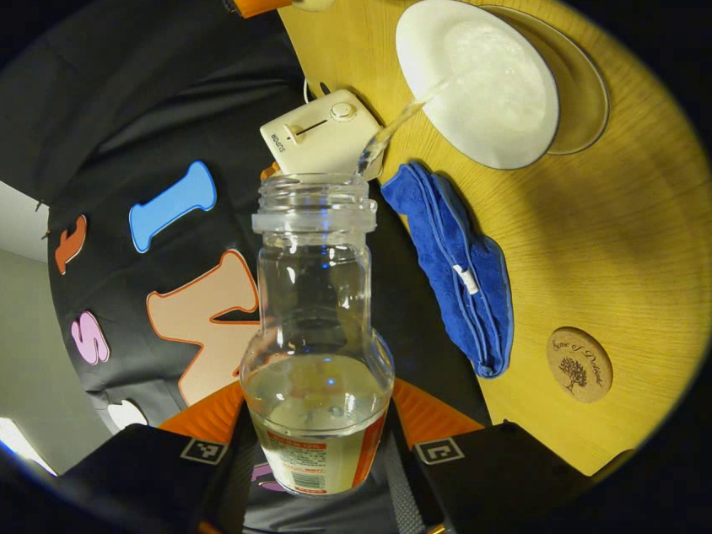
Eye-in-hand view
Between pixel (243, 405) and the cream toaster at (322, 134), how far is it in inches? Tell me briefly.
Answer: ~12.7 inches
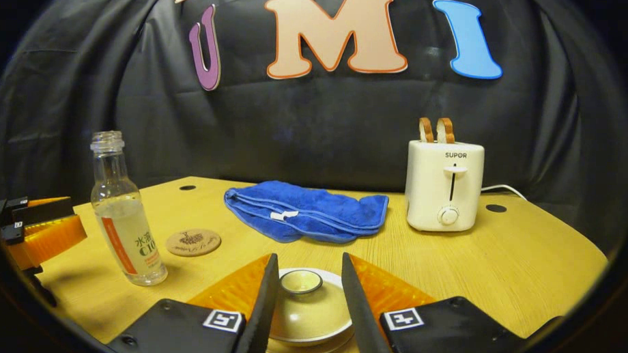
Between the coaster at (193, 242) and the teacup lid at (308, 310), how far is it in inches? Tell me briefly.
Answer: ~10.8 inches
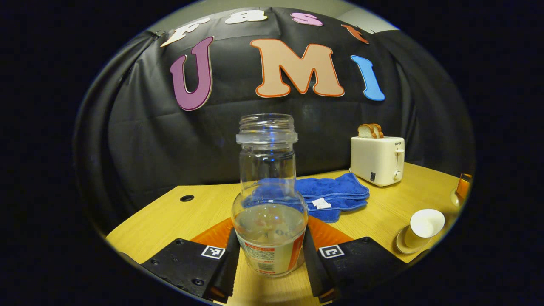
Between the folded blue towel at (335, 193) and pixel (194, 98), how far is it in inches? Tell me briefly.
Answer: ~22.0 inches
